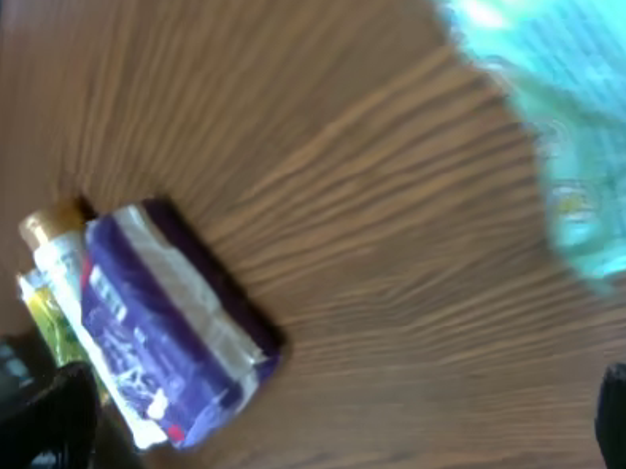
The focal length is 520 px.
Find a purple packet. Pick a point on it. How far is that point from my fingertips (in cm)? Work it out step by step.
Where the fingertips would meet: pixel (343, 391), depth ≈ 9.5 cm
Purple packet: pixel (181, 334), depth ≈ 28.1 cm
Forward = object depth - fingertip depth = 28.1 - 9.5 = 18.6 cm
Right of the fingertips ≈ -8.9 cm
Down from the fingertips ≈ 3.7 cm
Distance = √(forward² + right² + down²) = √(18.6² + (-8.9)² + 3.7²) = 20.9 cm
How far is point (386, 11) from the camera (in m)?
0.172
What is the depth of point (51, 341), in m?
0.431
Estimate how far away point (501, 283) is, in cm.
19.0
